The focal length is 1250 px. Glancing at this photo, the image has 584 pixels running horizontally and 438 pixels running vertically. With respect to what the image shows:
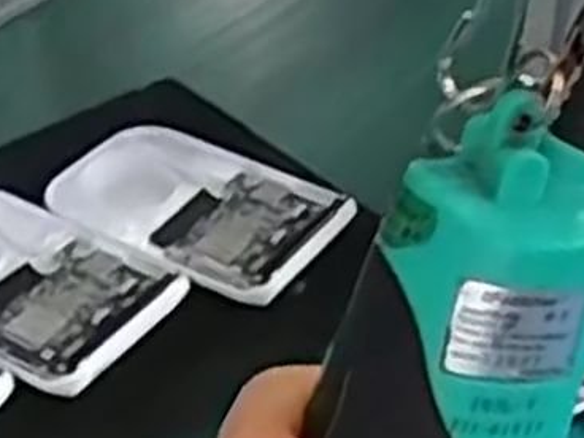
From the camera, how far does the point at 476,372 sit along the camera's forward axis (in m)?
0.202

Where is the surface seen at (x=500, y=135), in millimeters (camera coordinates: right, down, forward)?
(34, -14, 202)

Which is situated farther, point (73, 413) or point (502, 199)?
point (73, 413)

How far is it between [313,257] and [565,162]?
0.434m

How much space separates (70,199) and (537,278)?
521mm

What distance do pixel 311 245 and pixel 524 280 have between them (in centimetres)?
44.3

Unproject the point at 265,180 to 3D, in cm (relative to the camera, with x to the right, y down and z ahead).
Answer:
(-1.4, -2.1, 69.4)

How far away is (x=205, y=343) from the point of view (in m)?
0.606

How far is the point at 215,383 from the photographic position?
0.589m

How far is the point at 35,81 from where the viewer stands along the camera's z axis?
2.990ft

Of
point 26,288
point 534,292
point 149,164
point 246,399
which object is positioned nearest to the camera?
point 534,292

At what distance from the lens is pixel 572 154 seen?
20.4 centimetres

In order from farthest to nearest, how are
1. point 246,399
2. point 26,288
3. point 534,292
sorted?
point 26,288 > point 246,399 > point 534,292

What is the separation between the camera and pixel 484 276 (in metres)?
0.197

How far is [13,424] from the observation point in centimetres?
56.2

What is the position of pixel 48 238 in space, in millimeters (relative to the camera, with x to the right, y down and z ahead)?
(-127, 10, 666)

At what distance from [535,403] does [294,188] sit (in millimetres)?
488

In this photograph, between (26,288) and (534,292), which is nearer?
(534,292)

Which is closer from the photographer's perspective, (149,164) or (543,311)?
(543,311)

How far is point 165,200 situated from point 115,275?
2.58 inches

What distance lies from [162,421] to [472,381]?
385 millimetres

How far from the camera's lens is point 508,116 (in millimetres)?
202

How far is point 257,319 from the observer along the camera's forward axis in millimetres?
620
